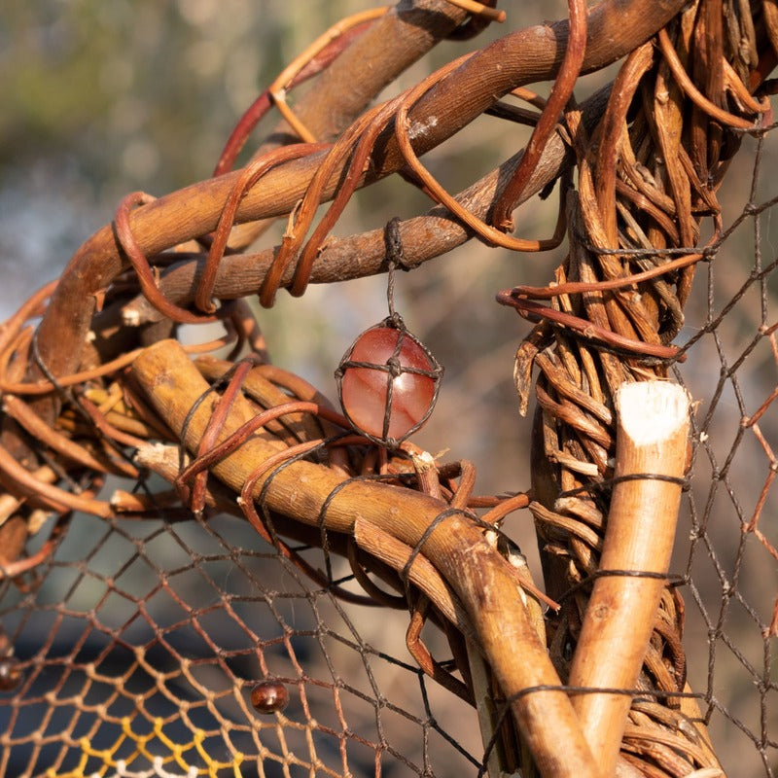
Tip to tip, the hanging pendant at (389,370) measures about 0.052 meters.
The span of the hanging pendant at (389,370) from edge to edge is 0.024 meters.
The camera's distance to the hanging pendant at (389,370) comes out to 0.309 meters.
